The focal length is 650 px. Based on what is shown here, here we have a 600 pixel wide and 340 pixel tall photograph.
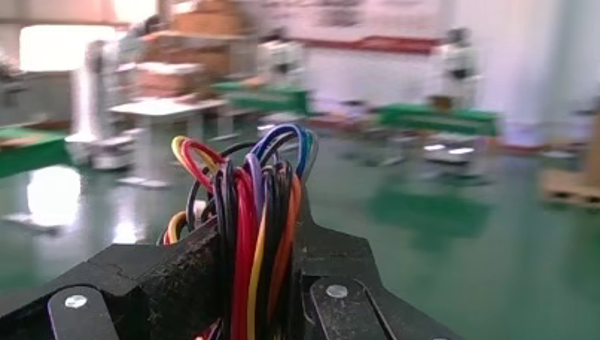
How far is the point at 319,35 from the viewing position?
26.510ft

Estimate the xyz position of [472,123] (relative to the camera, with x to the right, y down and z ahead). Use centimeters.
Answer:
(143.5, -39.0, 570.2)

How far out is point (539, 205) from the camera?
5.366 meters

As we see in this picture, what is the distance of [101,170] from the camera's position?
5419mm

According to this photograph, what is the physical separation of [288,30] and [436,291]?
17.196ft

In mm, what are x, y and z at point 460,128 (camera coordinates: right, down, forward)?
(1347, -343, 5742)

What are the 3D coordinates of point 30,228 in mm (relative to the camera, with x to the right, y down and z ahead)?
(-1738, 377, 4009)

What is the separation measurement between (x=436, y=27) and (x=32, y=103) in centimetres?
462.2

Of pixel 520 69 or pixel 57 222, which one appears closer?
pixel 57 222

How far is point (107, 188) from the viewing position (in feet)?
16.165

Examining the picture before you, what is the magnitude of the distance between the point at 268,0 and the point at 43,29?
9.088 ft

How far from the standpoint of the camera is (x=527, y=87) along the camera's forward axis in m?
7.287

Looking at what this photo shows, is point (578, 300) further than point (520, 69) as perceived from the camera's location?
No

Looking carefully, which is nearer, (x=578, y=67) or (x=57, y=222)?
(x=57, y=222)

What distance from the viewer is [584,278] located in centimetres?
388.1

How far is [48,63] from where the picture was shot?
7.272m

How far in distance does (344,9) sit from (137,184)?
391.5 centimetres

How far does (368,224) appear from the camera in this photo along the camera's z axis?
189.56 inches

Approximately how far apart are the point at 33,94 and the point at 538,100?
5508mm

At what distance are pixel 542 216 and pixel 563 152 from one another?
6.902ft

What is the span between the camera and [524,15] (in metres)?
7.216
